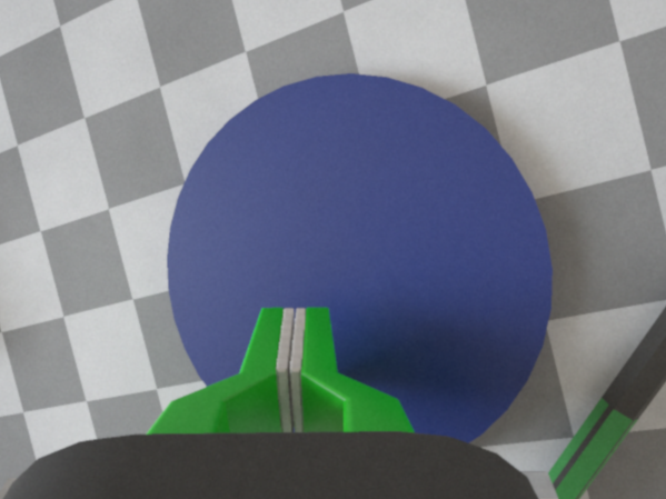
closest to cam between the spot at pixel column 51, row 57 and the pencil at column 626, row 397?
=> the pencil at column 626, row 397
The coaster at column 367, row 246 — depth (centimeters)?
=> 12.9 centimeters
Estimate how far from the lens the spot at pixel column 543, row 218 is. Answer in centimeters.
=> 11.9 centimeters
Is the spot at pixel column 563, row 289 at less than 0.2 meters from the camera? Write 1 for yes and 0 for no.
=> 1
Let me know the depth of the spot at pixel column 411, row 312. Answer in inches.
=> 5.0 inches
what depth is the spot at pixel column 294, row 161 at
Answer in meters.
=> 0.133 meters
